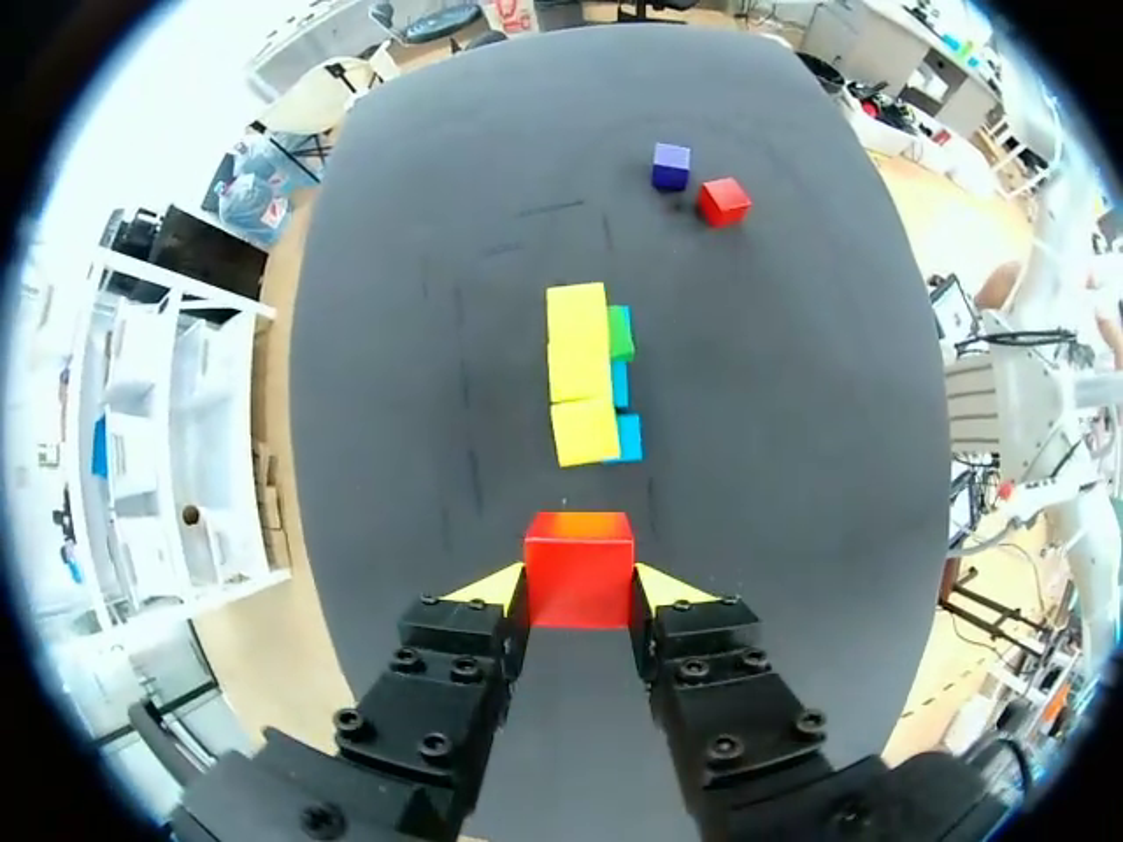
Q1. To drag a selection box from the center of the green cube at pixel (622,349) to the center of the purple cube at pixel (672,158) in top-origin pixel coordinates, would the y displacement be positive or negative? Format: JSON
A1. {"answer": "negative"}

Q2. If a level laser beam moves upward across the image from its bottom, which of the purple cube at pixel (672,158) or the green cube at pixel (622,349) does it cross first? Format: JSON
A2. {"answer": "the green cube"}

